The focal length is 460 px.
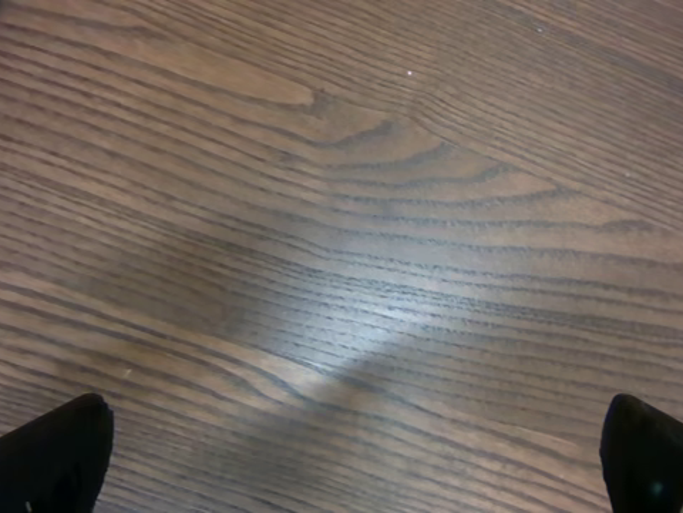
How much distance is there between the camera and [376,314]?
20.8 centimetres

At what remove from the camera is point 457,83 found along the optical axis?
0.235 metres

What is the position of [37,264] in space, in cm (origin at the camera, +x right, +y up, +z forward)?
(-12.4, -0.3, 19.0)

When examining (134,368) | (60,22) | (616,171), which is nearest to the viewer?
(134,368)

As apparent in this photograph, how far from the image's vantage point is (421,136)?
226 millimetres

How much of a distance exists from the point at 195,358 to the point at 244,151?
93mm

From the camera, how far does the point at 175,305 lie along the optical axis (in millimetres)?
195

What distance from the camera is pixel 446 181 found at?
224 mm

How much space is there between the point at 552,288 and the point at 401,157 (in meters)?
0.098

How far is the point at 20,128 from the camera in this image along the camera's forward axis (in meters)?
0.198

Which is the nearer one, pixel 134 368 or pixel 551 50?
pixel 134 368

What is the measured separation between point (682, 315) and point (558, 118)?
120 mm

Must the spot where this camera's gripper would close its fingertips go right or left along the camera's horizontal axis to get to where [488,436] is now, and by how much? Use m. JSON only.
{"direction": "right", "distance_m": 0.065}

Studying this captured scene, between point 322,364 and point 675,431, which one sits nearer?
point 675,431

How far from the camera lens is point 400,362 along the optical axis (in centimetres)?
20.6

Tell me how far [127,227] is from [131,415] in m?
0.077

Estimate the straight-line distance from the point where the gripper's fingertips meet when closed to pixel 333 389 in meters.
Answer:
0.107

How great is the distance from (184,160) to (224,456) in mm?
127

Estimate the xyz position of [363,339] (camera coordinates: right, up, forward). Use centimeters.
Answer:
(1.0, -3.7, 20.5)

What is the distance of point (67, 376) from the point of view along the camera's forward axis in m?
0.184

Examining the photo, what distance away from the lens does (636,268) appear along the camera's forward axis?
0.763 ft

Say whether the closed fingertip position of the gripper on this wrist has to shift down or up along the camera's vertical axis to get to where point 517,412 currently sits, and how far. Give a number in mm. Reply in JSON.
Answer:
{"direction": "down", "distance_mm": 38}

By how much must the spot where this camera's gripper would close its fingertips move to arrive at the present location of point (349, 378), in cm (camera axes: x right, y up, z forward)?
(0.2, -1.9, 10.6)

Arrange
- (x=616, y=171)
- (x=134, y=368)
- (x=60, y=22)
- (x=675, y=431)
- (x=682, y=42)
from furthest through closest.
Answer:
1. (x=682, y=42)
2. (x=616, y=171)
3. (x=60, y=22)
4. (x=134, y=368)
5. (x=675, y=431)

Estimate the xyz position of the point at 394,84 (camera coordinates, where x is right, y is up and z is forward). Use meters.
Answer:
(0.027, 0.085, 0.229)

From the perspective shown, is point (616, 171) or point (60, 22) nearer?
point (60, 22)

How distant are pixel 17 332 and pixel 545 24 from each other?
29.5 cm
